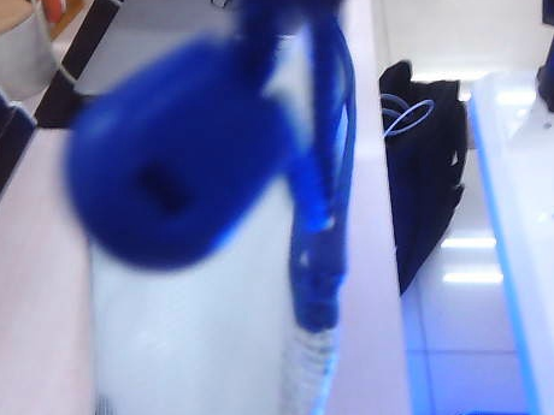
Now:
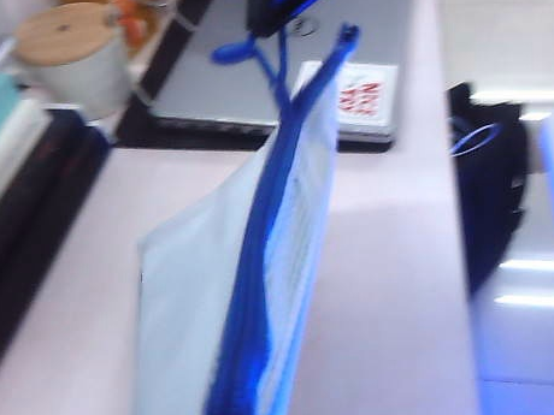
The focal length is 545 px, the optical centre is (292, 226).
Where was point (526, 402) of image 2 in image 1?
[470, 369]
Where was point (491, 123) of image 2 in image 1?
[428, 99]
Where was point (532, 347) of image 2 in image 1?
[475, 316]
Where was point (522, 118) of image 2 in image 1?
[460, 96]
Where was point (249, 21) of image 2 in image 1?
moved
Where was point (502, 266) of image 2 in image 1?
[445, 242]
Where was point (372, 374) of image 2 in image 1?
[306, 345]
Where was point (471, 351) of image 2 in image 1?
[401, 317]
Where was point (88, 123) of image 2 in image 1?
[9, 103]
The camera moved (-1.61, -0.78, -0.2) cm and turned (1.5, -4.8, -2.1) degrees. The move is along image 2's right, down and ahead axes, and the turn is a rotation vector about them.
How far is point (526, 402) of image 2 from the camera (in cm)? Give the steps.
In image 1: (470, 369)
Lens distortion: small
Corrected for the turn = (470, 369) rotated by (-1.5, 4.8, 2.1) degrees = (518, 397)
Shift in x = 518 - 526 = -8 px, too small to triangulate
Estimated depth ~ 100.7 cm
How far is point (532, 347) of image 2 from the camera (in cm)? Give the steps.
In image 1: (475, 316)
Lens distortion: small
Corrected for the turn = (475, 316) rotated by (-1.5, 4.8, 2.1) degrees = (525, 342)
Shift in x = 525 - 532 = -7 px, too small to triangulate
Estimated depth ~ 107.5 cm
